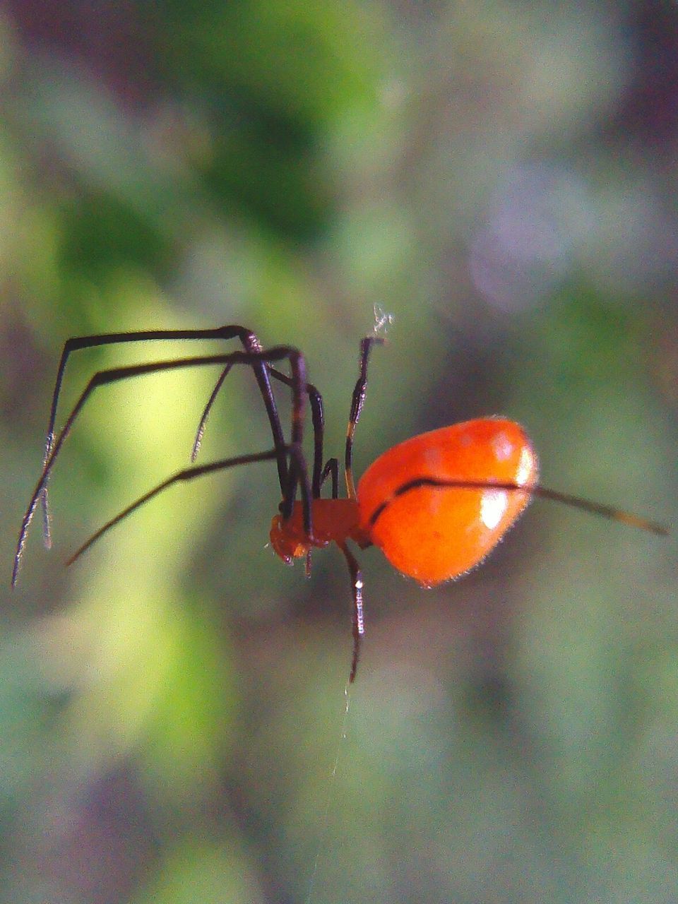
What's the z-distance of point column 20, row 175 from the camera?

3.9 cm

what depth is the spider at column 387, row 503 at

3.3 cm

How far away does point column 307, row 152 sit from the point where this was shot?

4.4 cm

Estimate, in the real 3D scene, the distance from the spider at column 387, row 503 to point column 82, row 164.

2.0 cm

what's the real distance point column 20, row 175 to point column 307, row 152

1.2 cm

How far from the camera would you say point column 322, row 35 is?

4.2 cm

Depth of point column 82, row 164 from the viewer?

4.1 cm

